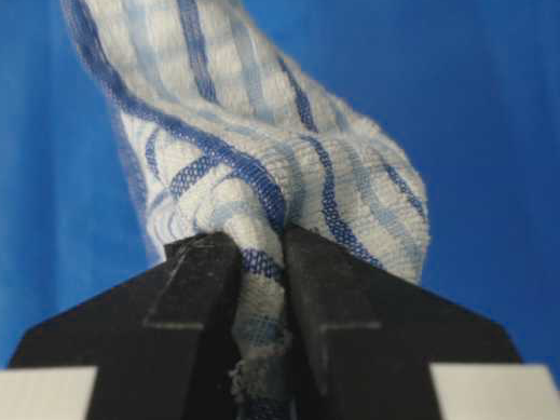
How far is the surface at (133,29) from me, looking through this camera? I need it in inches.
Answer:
6.4 inches
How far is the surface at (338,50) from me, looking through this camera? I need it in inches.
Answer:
15.9 inches
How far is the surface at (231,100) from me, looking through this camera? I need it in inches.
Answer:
6.4 inches
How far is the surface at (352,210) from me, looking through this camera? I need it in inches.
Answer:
6.3 inches
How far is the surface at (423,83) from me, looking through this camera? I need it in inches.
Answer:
15.8 inches
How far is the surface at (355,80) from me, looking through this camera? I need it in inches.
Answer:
15.7 inches
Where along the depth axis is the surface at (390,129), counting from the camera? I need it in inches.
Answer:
15.5 inches
